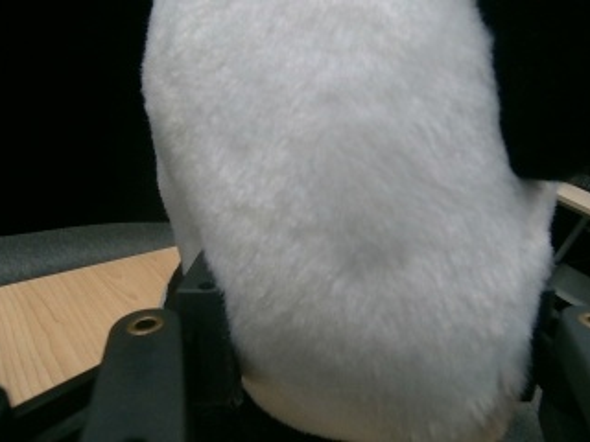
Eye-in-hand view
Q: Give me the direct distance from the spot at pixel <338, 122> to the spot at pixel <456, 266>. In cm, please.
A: I get 2.9 cm.
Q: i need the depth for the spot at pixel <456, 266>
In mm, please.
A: It's roughly 62 mm from the lens.
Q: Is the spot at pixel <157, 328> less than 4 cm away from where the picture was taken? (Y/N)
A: N
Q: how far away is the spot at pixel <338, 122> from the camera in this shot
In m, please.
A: Its depth is about 0.062 m.
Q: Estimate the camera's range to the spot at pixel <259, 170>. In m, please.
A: Around 0.067 m.
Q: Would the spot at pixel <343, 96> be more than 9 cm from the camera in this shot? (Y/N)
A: N
